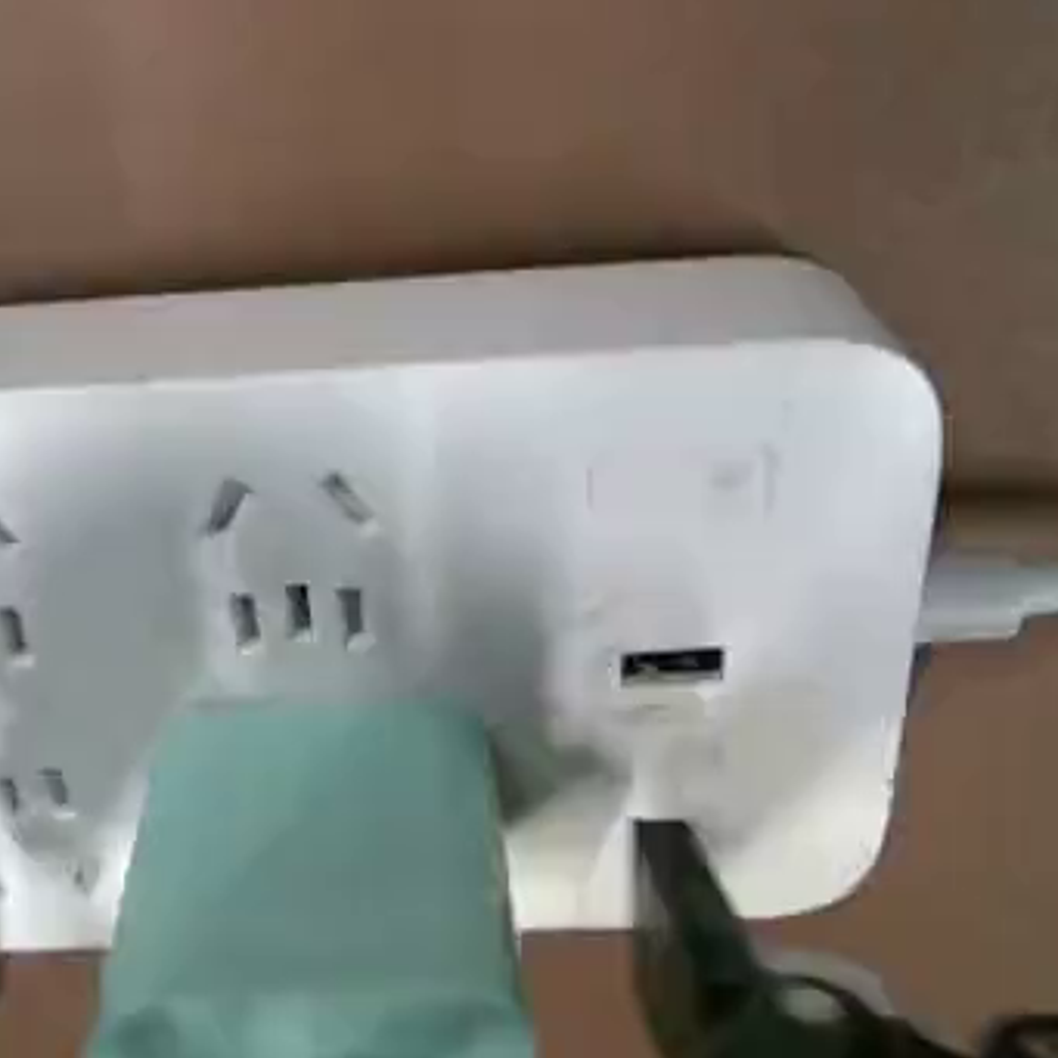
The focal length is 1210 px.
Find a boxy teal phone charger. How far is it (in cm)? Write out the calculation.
Location: (305, 929)
Endpoints: (116, 930), (513, 930)
Span in pixels = 513 - 116 = 397 px
Actual span ~ 4.0 cm
Distance from the camera = focal length * actual span / span in pixels = 1210 * 4.0 / 397 = 12.2 cm
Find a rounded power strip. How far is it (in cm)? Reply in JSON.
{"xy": [165, 572], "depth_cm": 13.9}
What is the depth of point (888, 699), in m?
0.147
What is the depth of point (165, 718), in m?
0.148
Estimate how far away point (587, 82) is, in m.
0.142
